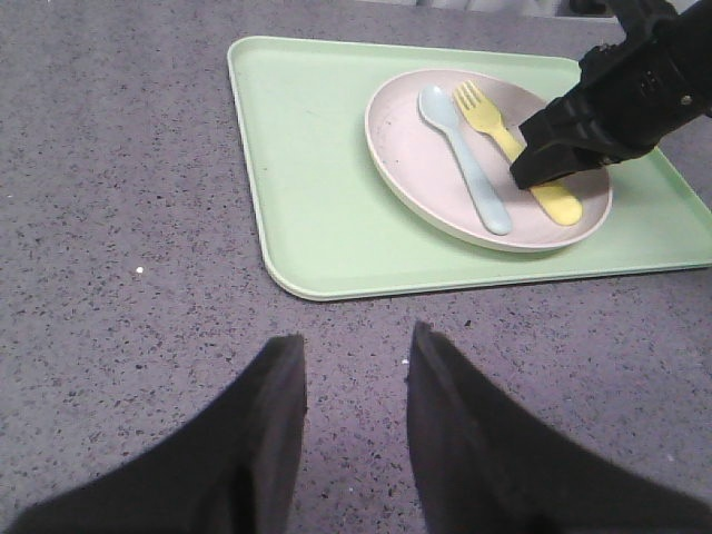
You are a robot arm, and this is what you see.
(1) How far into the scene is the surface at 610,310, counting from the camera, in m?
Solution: 0.382 m
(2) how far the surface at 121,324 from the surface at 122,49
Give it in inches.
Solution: 10.0 in
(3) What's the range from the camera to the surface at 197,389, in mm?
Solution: 281 mm
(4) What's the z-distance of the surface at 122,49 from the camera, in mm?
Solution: 439 mm
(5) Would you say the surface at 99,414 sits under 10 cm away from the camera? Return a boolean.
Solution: false
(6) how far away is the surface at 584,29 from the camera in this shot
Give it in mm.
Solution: 668 mm
